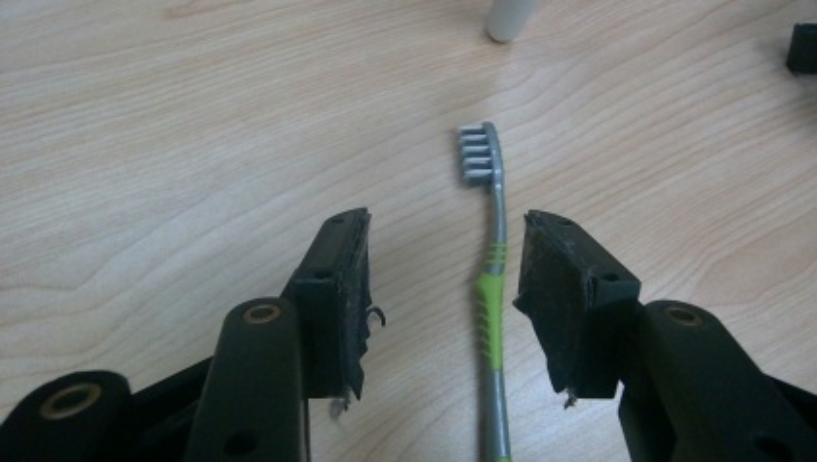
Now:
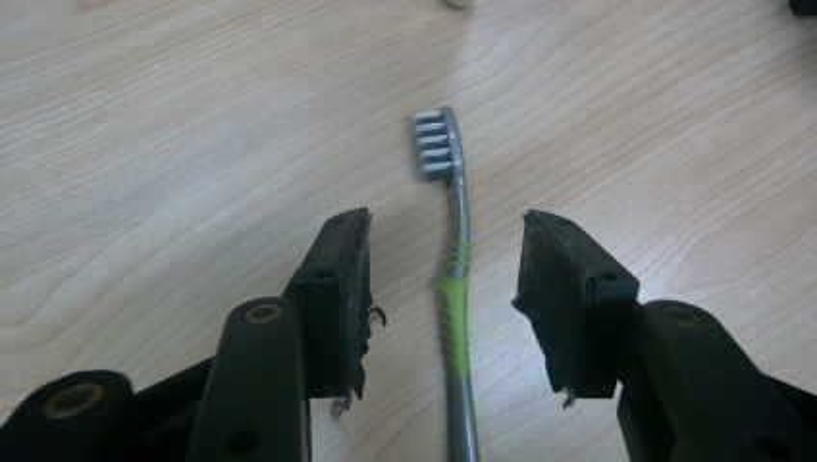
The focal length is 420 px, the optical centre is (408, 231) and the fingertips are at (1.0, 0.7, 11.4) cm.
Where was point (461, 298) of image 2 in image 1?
[497, 294]
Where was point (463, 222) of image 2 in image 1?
[500, 224]
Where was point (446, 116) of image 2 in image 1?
[487, 130]
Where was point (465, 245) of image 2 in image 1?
[501, 245]
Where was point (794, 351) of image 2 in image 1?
[812, 372]
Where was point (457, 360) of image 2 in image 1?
[492, 355]
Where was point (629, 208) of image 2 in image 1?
[650, 227]
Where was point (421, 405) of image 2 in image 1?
[452, 399]
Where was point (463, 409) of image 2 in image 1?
[495, 404]
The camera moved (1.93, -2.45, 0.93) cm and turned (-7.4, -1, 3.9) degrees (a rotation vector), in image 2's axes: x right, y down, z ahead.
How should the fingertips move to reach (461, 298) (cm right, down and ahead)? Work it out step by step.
Match in image 1: (497, 294)
Lens distortion: small
With the camera's turn undone = (497, 294) rotated by (7.4, 1, -3.9) degrees = (506, 233)
Parallax in y = 233 - 298 = -65 px
Pixels from centre = 233 - 231 = 2 px
Depth = (focal length * move down - pixels from centre * move ahead) / parallax = (420 * (-2.45) - 2 * 0.93) / (-65) = (-1029 - 1.86) / (-65) = -1030.86 / (-65) = 15.9 cm
Right of the camera = (x - centre x) * depth / focal length = (461 - 408) * 15.9 / 420 = 2.0 cm
Down from the camera = (y - centre y) * depth / focal length = (298 - 231) * 15.9 / 420 = 2.5 cm
Offset = (right, down, depth) - fingertips = (2.0, 2.5, 15.9) - (1.0, 0.7, 11.4) = (1.0, 1.8, 4.5) cm
Between the fingers? no
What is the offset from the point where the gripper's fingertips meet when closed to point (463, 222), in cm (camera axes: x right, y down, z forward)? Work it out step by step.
Match in image 1: (500, 224)
Lens distortion: small
With the camera's turn undone = (500, 224) rotated by (7.4, 1, -3.9) degrees = (506, 163)
Parallax in y = 163 - 222 = -59 px
Pixels from centre = 163 - 231 = -68 px
Depth = (focal length * move down - pixels from centre * move ahead) / parallax = (420 * (-2.45) - (-68) * 0.93) / (-59) = (-1029 - (-63.24)) / (-59) = -965.76 / (-59) = 16.4 cm
Right of the camera = (x - centre x) * depth / focal length = (463 - 408) * 16.4 / 420 = 2.1 cm
Down from the camera = (y - centre y) * depth / focal length = (222 - 231) * 16.4 / 420 = -0.4 cm
Offset = (right, down, depth) - fingertips = (2.1, -0.4, 16.4) - (1.0, 0.7, 11.4) = (1.1, -1.1, 5.0) cm
Between the fingers? no
